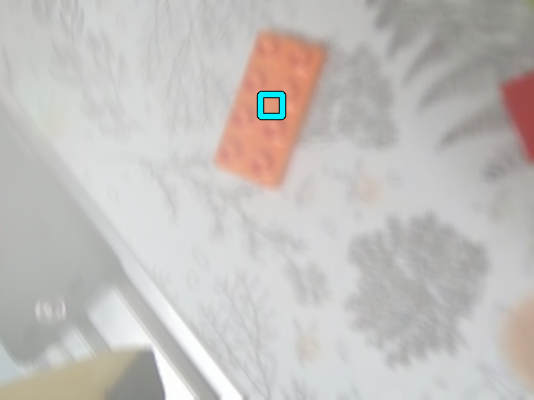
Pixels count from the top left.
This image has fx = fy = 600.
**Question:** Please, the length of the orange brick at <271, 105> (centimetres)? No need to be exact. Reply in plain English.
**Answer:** In real life, the orange brick at <271, 105> is about 6cm long.

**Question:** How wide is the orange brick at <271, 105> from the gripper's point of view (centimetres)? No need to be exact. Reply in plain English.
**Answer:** Width-wise, the orange brick at <271, 105> comes in at 3cm.

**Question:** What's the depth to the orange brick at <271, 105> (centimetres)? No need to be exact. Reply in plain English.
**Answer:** The estimated depth of the orange brick at <271, 105> from the camera is 26cm.

